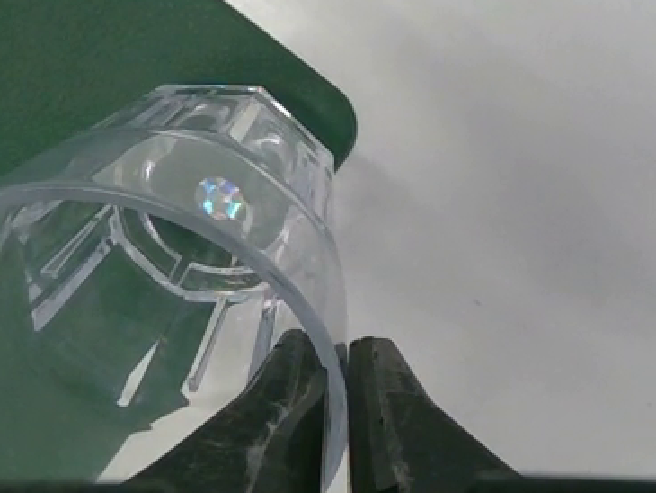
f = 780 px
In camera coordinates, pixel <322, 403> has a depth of 113 mm.
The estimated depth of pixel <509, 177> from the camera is 233 mm.
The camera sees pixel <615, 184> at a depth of 234 mm.
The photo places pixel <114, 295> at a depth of 206 mm.
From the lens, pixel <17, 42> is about 221 mm away.
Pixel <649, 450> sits 267 mm from the camera.
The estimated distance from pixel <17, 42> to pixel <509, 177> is 148 mm.
